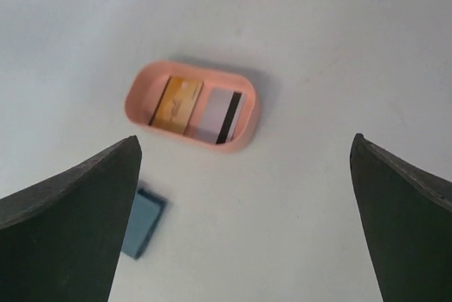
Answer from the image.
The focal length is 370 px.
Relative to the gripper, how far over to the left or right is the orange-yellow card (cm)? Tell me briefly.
Roughly 10.3cm left for the orange-yellow card.
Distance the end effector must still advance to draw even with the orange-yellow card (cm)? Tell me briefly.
Something like 25.1cm.
